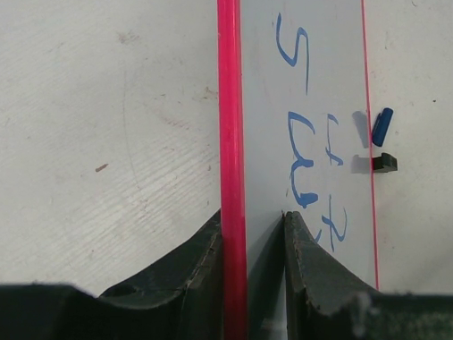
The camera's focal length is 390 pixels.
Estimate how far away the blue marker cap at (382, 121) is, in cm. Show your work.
True span ≈ 4.1 cm
Opposite edges: (375, 144), (387, 108)
Span in the image = √((387 − 375)² + (144 − 108)²) = 38 px
Depth = focal length × true span / span in the image = 390 × 4.1 / 38 = 42.1 cm
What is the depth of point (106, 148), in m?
0.362
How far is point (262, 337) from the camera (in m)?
0.118
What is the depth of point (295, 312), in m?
0.090
